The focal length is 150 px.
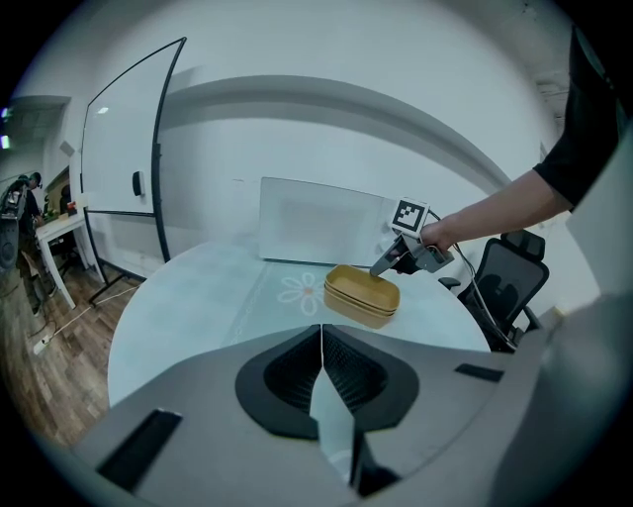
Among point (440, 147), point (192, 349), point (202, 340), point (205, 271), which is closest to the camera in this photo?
point (192, 349)

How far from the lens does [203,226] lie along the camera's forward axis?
0.81m

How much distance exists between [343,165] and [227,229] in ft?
2.48

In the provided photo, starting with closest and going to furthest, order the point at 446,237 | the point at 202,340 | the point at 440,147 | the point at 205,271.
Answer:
the point at 202,340
the point at 446,237
the point at 205,271
the point at 440,147

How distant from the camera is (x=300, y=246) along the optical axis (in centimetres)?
45.5

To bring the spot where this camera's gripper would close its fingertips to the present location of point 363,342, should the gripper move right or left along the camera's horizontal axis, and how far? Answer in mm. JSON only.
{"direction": "right", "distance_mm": 19}

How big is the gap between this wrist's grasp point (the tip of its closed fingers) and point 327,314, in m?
0.22

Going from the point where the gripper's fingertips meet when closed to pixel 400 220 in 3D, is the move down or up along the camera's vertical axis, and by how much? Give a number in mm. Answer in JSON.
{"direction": "up", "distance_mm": 117}

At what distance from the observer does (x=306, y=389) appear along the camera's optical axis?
0.263ft

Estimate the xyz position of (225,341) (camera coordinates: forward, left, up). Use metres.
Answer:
(0.207, 0.158, -0.151)

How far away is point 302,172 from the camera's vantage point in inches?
28.08

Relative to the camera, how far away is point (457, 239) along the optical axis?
0.23 meters

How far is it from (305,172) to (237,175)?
37.2cm

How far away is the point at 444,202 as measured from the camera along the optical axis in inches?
30.03

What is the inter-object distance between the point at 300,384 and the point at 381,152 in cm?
91.6

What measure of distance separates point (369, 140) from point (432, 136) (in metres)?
0.41

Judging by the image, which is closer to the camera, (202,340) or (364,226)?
(202,340)

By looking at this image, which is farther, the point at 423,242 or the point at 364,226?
the point at 364,226

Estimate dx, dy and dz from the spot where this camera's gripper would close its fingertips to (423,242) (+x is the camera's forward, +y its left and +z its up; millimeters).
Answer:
(147, -198, 73)

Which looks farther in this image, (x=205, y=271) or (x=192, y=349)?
(x=205, y=271)

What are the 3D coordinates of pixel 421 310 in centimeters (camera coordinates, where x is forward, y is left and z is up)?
(35.4, -28.9, -16.3)

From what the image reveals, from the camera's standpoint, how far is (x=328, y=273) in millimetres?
359

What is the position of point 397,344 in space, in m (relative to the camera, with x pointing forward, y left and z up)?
(0.074, -0.046, -0.054)

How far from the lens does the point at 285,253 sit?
0.46 m

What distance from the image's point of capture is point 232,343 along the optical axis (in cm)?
20.8

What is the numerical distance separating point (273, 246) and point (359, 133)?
0.71m

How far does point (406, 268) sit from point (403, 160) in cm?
69.6
